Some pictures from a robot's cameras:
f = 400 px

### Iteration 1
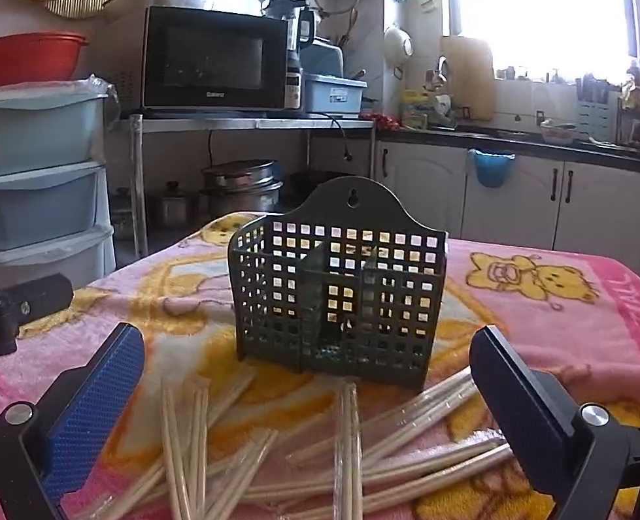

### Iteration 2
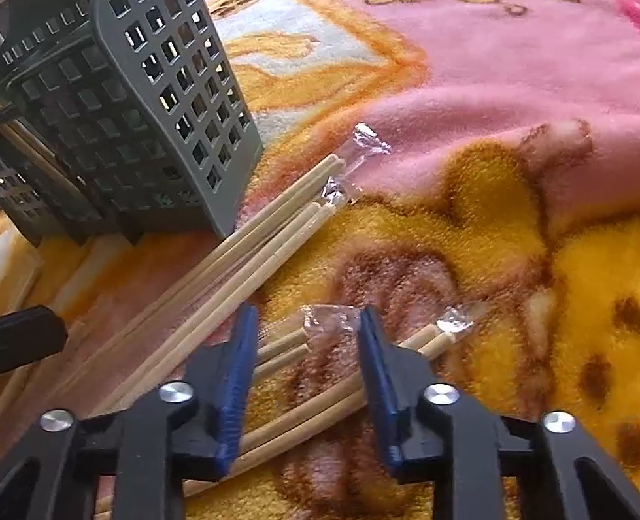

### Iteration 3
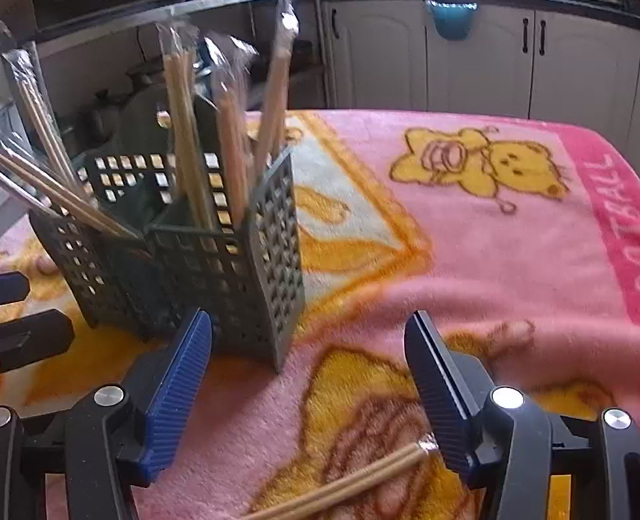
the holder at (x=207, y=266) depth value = 21 centimeters
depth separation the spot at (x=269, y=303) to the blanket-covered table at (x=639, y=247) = 7 centimeters
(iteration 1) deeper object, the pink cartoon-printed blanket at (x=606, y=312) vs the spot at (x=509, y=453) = The pink cartoon-printed blanket at (x=606, y=312)
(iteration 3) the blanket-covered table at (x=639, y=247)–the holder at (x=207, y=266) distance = 37 centimeters
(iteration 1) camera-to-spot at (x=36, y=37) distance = 57 centimeters
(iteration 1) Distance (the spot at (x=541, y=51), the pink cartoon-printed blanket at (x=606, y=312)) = 193 centimeters
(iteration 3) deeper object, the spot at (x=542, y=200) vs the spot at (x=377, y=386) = The spot at (x=542, y=200)
